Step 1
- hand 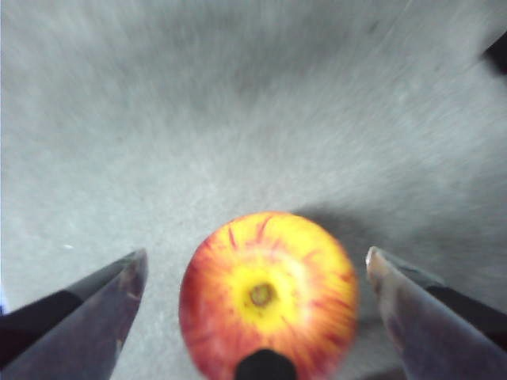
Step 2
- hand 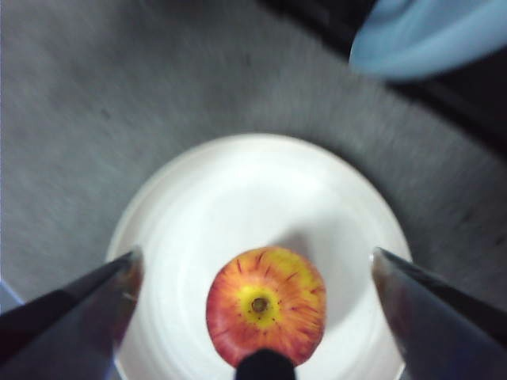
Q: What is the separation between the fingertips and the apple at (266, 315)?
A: From the end effector fingertips to the apple at (266, 315) it is 64 millimeters.
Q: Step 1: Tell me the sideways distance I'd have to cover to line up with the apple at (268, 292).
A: The left/right displacement of the apple at (268, 292) relative to the tool tip is 3 millimeters right.
